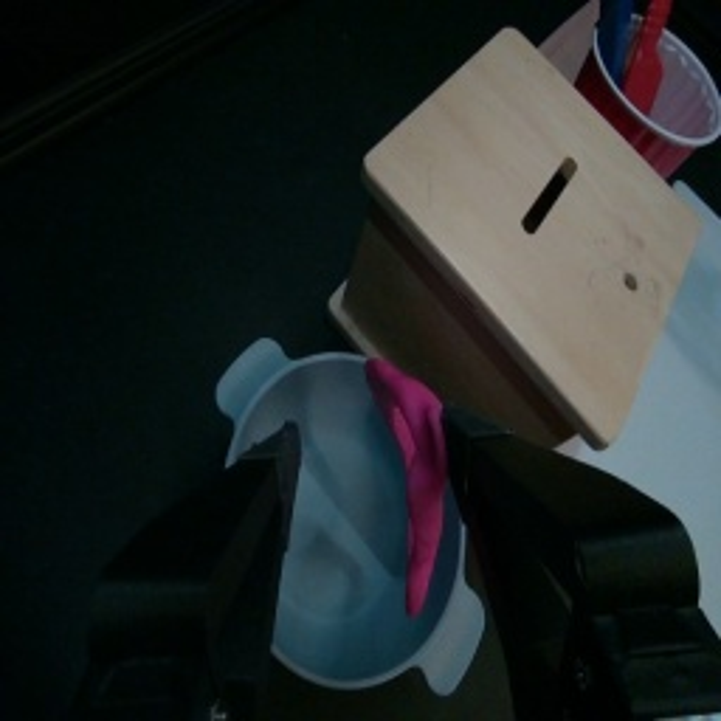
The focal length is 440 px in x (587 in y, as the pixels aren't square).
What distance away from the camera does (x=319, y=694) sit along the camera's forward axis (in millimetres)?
229

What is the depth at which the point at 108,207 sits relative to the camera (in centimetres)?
28.3

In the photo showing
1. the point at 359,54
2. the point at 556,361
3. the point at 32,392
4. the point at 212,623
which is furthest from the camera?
the point at 359,54

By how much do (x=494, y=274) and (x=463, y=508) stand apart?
0.099 m

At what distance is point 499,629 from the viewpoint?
10.8cm

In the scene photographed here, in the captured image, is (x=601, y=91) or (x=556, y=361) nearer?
(x=556, y=361)

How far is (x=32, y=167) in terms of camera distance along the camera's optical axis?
278mm

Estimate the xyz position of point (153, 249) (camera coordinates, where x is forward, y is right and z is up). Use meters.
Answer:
(0.281, -0.135, 0.057)

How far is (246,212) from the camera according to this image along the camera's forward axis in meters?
0.306

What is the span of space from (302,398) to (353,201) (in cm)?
14.0

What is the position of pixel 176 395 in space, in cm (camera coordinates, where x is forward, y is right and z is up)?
(25.7, -11.0, -1.3)

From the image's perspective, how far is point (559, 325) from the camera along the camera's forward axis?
19.9 cm

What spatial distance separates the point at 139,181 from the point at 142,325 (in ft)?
0.269

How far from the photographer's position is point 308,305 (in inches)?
11.66

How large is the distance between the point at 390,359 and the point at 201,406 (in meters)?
0.116

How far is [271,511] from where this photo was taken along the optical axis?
0.363 ft

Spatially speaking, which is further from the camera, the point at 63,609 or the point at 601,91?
the point at 601,91
